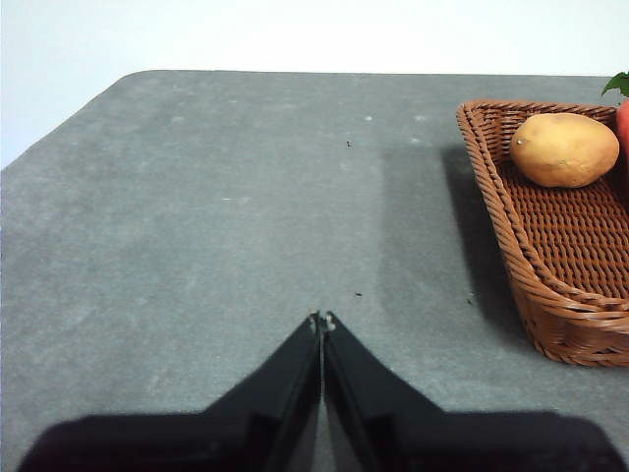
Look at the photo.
Q1. Could you estimate how far the point at <200, 141> is from the camera? (Unit: inches) Just the number.
A1. 19.3

Q2. Tell me the distance from the viewpoint to the point at <255, 194>. (Unit: inches) Just the number.
A2. 15.8

Q3. please estimate depth for the point at <516, 59>
(Unit: inches) Just the number.
A3. 27.7

Q4. Please tell me the depth of the point at <161, 261> as seen from the camera. (Unit: inches) Just the number.
A4. 12.6

Q5. Depth of the point at <467, 88> from the viewer? (Unit: inches) Just the number.
A5. 25.7

